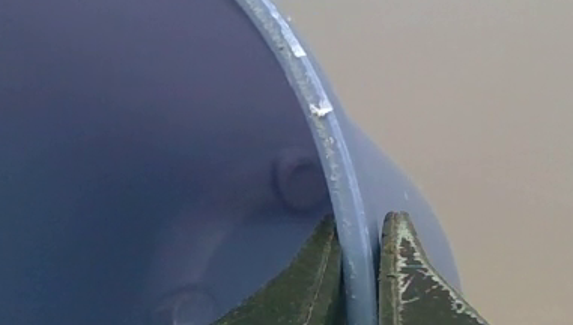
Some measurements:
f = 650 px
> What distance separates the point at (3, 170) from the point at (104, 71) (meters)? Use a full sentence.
The actual distance between the point at (3, 170) and the point at (104, 71) is close to 0.044 metres.
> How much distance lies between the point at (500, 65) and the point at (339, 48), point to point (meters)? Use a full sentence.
As the crow flies, the point at (500, 65) to the point at (339, 48) is 0.179 metres.
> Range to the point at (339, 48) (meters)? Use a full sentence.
Relative to the camera, the point at (339, 48) sits at a depth of 0.707 metres.
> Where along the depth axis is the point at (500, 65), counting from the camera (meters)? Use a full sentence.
Measured from the camera, the point at (500, 65) is 0.684 metres away.
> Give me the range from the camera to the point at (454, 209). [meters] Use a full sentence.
The z-distance from the camera to the point at (454, 209) is 0.785 metres.
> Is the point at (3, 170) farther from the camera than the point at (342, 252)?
yep
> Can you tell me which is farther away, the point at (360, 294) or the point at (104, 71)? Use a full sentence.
Depth comparison of the point at (360, 294) and the point at (104, 71): the farther is the point at (104, 71).
